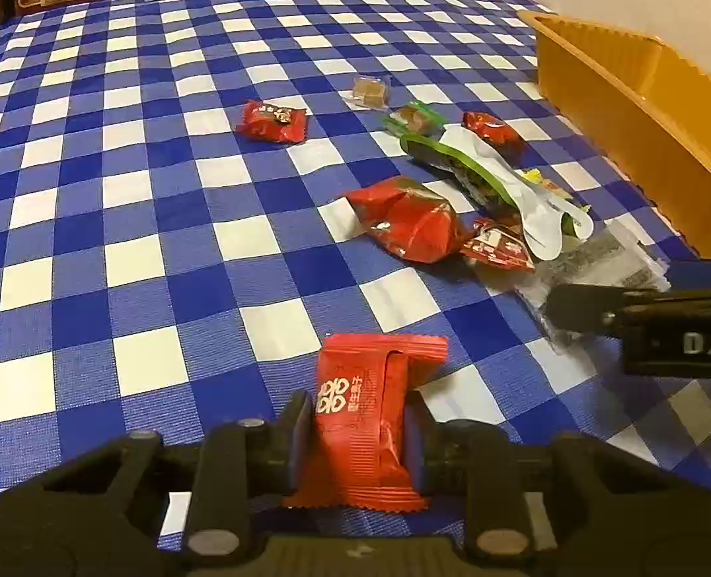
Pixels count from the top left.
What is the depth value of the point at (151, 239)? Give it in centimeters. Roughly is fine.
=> ~23 cm.
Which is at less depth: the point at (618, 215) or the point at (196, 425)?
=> The point at (196, 425).
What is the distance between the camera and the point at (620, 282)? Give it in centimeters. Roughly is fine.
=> ~21 cm.
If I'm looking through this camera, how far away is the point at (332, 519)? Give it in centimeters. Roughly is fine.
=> ~15 cm.
